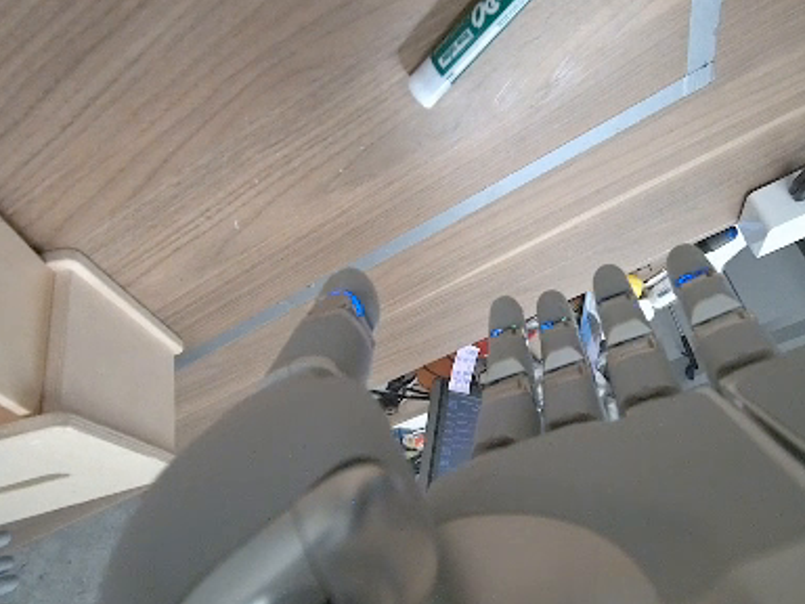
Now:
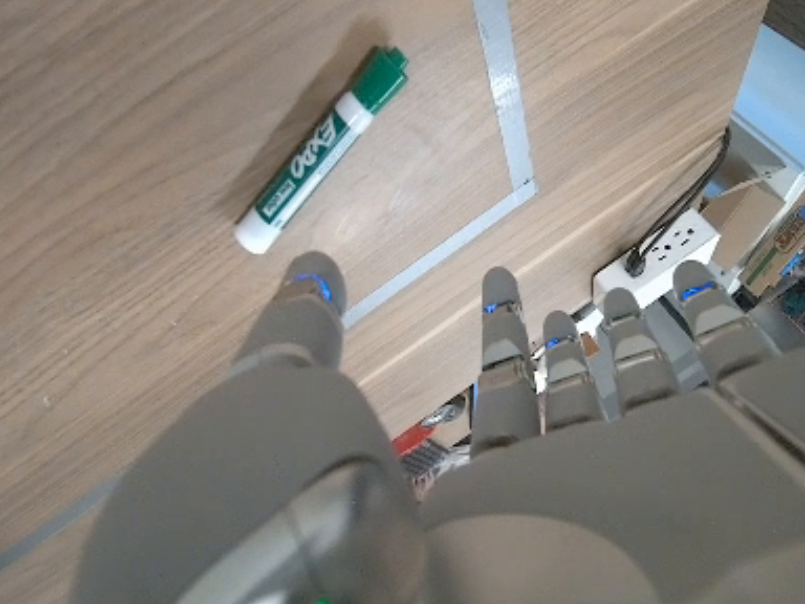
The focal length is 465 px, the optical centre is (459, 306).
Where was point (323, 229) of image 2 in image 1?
[484, 94]
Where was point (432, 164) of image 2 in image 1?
[608, 31]
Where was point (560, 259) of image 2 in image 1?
[716, 167]
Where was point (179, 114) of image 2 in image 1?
out of view
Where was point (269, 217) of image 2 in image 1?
[443, 68]
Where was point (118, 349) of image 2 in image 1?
[295, 186]
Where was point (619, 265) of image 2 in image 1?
[783, 185]
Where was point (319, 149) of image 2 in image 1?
out of view
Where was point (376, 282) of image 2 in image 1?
[519, 161]
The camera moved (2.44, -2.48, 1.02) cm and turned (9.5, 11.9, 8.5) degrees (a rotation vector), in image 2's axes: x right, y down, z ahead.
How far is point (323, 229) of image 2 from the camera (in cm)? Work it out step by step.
In image 1: (484, 94)
Lens distortion: small, but non-square pixels can throw off triangulation
Depth by eye ≈ 28.5 cm
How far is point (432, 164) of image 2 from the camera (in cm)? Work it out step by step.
In image 1: (608, 31)
Lens distortion: small, but non-square pixels can throw off triangulation
Depth by eye ≈ 29.3 cm
